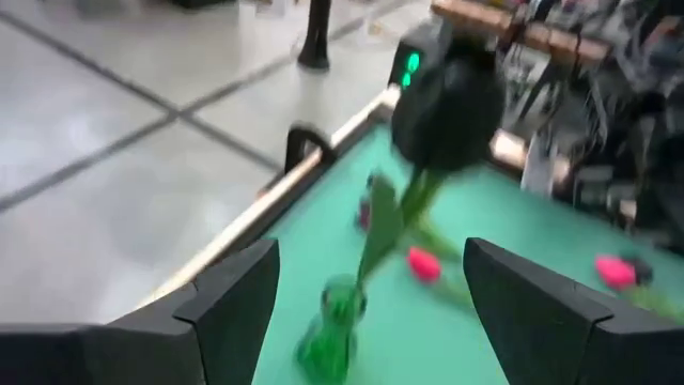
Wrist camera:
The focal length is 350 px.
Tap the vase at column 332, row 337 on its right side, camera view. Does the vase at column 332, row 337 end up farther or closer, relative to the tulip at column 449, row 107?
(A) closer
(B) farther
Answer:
B
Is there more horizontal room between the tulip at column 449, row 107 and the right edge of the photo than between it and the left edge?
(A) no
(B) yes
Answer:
A
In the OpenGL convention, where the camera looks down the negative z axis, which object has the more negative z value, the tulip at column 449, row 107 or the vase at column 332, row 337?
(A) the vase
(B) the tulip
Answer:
A
